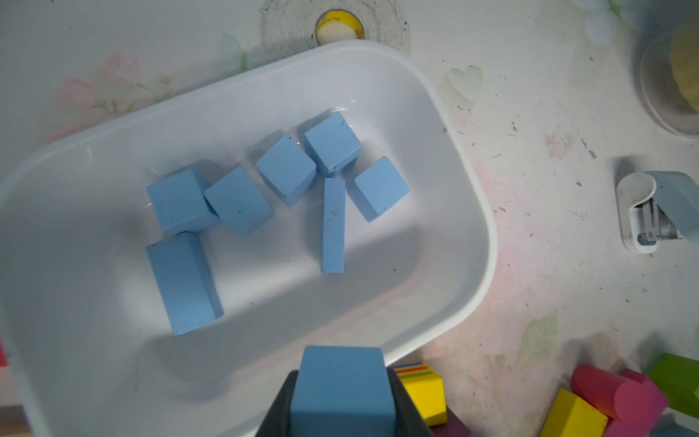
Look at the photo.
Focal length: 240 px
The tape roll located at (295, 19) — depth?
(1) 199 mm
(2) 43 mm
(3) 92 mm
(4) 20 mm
(1) 199 mm
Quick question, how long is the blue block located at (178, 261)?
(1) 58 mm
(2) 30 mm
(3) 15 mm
(1) 58 mm
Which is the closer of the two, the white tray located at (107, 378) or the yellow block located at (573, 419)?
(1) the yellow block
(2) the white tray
(2) the white tray
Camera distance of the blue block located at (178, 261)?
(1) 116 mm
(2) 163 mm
(2) 163 mm
